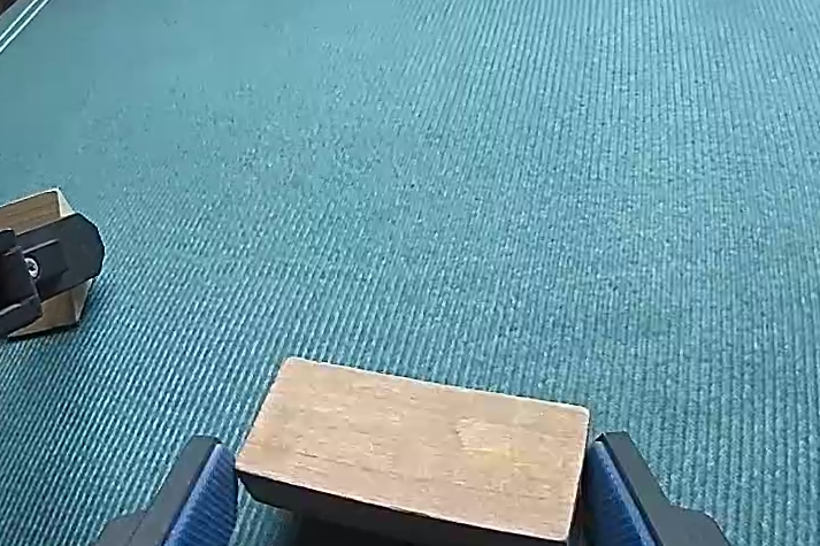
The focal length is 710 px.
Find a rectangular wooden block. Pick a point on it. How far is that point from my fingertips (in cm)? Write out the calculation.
Where the fingertips would meet: at (420, 460), depth: about 12.9 cm
Rectangular wooden block: at (407, 459), depth: about 11.6 cm
Forward = object depth - fingertip depth = 11.6 - 12.9 = -1.3 cm
Right of the fingertips: about -0.2 cm
Down from the fingertips: about -0.4 cm
Total distance = sqrt(forward^2 + right^2 + down^2) = sqrt((-1.3)^2 + (-0.2)^2 + (-0.4)^2) = 1.4 cm
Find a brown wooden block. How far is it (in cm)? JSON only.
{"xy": [50, 205], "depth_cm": 18.5}
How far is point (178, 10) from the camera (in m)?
0.318
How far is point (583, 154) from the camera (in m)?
0.183
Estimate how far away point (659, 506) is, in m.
0.092
